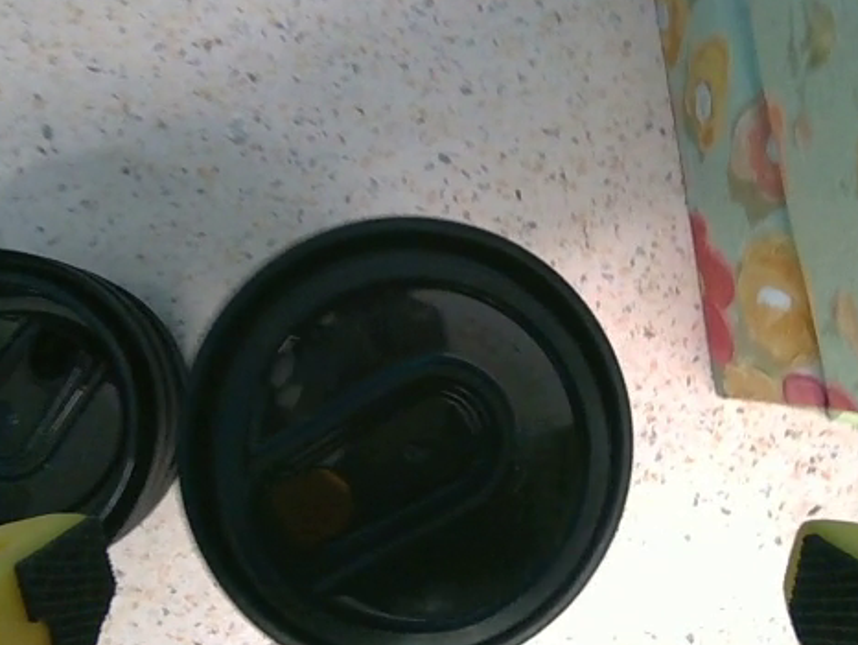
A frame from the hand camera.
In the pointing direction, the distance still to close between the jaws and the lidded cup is 36 millimetres.
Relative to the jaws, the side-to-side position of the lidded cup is 7 millimetres left.
